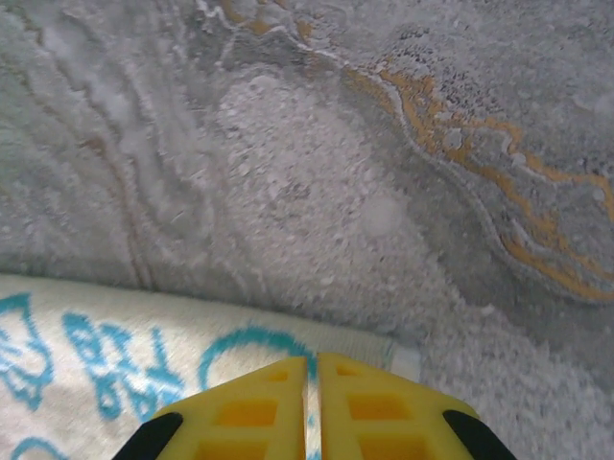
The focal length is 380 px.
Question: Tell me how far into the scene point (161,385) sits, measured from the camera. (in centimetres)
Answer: about 13.5 cm

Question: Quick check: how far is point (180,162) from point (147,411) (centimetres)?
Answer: about 9.5 cm

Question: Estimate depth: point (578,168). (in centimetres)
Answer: about 9.3 cm

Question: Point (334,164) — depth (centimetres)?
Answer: about 11.4 cm

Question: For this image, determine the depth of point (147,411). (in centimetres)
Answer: about 14.2 cm

